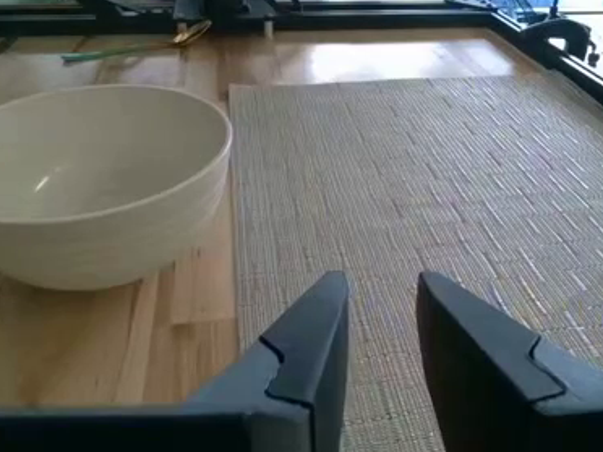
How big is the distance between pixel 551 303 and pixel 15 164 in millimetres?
316

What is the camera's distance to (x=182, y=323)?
0.28 meters

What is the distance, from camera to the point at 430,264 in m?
0.31

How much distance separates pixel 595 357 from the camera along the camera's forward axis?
254 mm

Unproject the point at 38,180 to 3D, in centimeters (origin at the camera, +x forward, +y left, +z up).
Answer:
(32.5, 15.8, 2.8)

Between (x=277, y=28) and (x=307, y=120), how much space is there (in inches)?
11.03

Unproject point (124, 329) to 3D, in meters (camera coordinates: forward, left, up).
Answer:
(0.272, 0.089, -0.052)

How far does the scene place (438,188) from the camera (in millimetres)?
381

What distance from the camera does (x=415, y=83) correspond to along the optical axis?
54.5cm

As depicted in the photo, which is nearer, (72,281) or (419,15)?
(72,281)

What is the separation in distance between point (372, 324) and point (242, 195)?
0.477 ft

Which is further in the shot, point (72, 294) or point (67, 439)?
point (72, 294)

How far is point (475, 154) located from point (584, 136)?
0.377ft

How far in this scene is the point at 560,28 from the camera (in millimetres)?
620

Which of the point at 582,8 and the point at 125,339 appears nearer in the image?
the point at 125,339

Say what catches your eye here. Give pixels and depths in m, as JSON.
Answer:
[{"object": "white bowl", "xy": [76, 175], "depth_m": 0.340}]

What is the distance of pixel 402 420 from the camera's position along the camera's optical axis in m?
0.23

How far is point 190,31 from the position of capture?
0.64 meters
